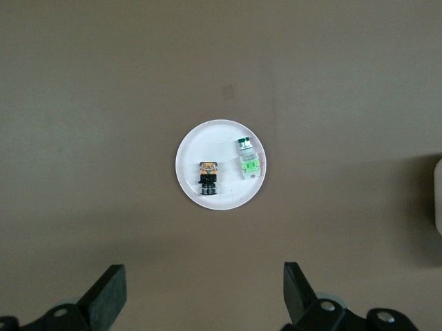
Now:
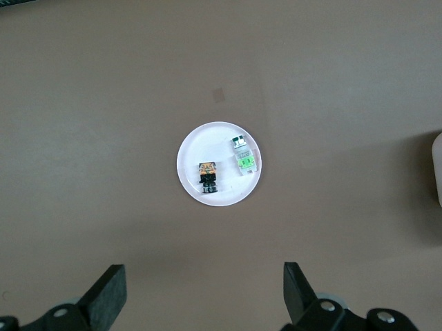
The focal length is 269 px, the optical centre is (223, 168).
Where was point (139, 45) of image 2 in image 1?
[147, 26]
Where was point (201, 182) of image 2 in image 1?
[200, 182]
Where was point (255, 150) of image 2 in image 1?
[260, 154]
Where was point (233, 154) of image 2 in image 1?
[236, 156]
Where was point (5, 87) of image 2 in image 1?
out of view
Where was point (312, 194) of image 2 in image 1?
[313, 206]
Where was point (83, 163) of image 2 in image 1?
[70, 148]
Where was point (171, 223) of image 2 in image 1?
[162, 223]
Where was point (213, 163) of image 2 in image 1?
[215, 164]
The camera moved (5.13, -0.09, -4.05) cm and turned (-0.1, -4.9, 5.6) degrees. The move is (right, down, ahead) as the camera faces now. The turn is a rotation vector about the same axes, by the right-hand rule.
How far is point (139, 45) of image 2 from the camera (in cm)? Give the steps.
Match in image 1: (147, 26)
Lens distortion: small
Corrected for the turn = (147, 26) rotated by (0.1, 4.9, -5.6) degrees = (158, 35)
Disparity in x = 158 - 139 = 19 px
Pixels from centre = 158 - 223 = -65 px
Depth = (focal length * move right - pixels from centre * move ahead) / disparity = (269 * 5.13 - (-65) * (-4.05)) / 19 = (1379.97 - 263.25) / 19 = 1116.72 / 19 = 58.8 cm
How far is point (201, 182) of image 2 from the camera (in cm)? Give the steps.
Match in image 1: (200, 182)
Lens distortion: small
Corrected for the turn = (200, 182) rotated by (0.1, 4.9, -5.6) degrees = (224, 183)
Disparity in x = 224 - 201 = 23 px
Pixels from centre = 224 - 223 = 1 px
Depth = (focal length * move right - pixels from centre * move ahead) / disparity = (269 * 5.13 - 1 * (-4.05)) / 23 = (1379.97 - (-4.05)) / 23 = 1384.02 / 23 = 60.2 cm
